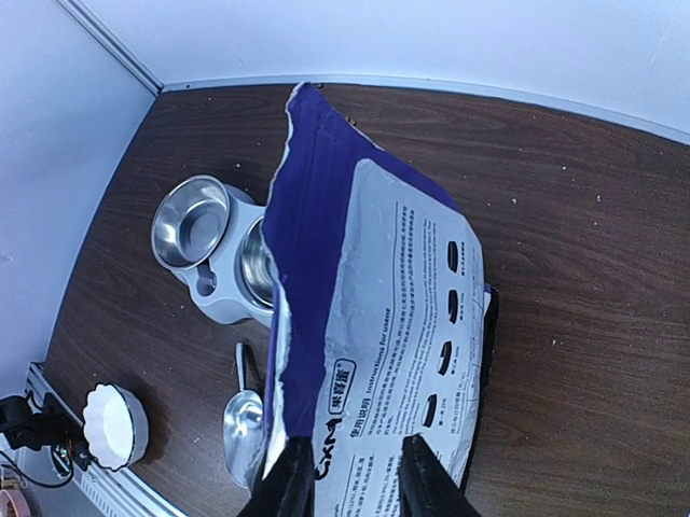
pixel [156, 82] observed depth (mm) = 739
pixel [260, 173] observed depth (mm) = 534
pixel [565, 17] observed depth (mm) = 315
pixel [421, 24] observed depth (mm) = 416
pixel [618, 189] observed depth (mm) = 371
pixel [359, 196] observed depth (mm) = 147
